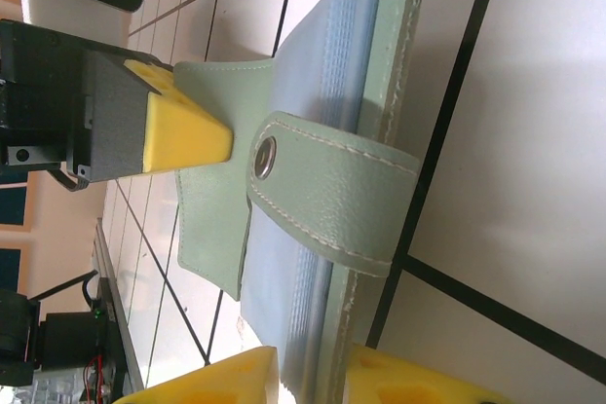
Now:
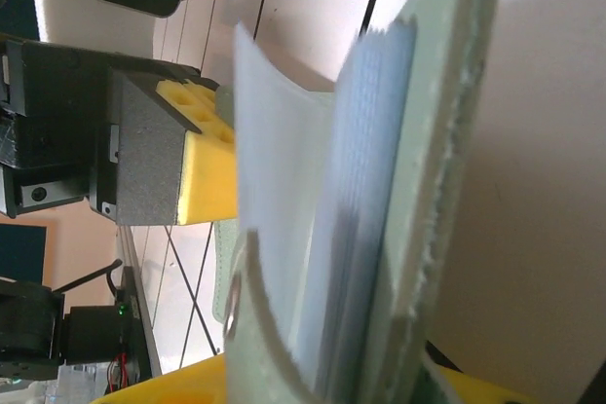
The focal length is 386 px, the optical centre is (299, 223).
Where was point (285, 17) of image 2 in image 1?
[232, 15]
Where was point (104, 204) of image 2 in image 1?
[80, 166]
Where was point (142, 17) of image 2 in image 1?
[113, 12]
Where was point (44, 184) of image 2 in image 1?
[27, 147]
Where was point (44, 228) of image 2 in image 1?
[18, 250]
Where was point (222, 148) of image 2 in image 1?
[180, 107]
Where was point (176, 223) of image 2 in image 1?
[142, 172]
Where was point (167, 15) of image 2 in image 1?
[134, 10]
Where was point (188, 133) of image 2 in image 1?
[150, 94]
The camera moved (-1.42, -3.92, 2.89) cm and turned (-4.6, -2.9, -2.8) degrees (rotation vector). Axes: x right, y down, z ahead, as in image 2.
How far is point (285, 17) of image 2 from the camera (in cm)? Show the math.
Match in image 1: (232, 15)
Lens distortion: small
With the camera's turn undone = (232, 15) rotated by (4.6, 2.9, 2.8) degrees = (261, -28)
Disparity in y = -28 - 17 = -45 px
Pixels from centre = -28 - 223 = -251 px
Depth = (focal length × move down - pixels from centre × move ahead) / disparity = (386 × (-3.92) - (-251) × 2.89) / (-45) = (-1513.12 - (-725.39)) / (-45) = -787.73 / (-45) = 17.5 cm
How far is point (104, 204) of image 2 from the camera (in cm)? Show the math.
Match in image 1: (80, 166)
Lens distortion: small
With the camera's turn undone = (80, 166) rotated by (4.6, 2.9, 2.8) degrees = (106, 126)
Disparity in y = 126 - 204 = -78 px
Pixels from centre = 126 - 223 = -97 px
Depth = (focal length × move down - pixels from centre × move ahead) / disparity = (386 × (-3.92) - (-97) × 2.89) / (-78) = (-1513.12 - (-280.33)) / (-78) = -1232.79 / (-78) = 15.8 cm
